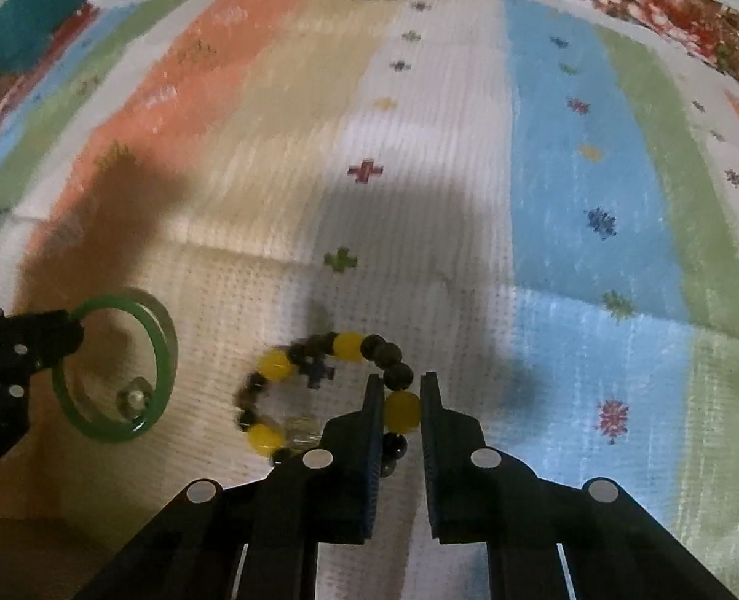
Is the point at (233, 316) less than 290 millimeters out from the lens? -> yes
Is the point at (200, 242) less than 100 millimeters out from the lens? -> no
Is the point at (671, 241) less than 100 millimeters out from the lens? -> no
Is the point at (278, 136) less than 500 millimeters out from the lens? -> yes
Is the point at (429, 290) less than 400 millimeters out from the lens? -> yes
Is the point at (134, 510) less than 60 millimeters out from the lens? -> no
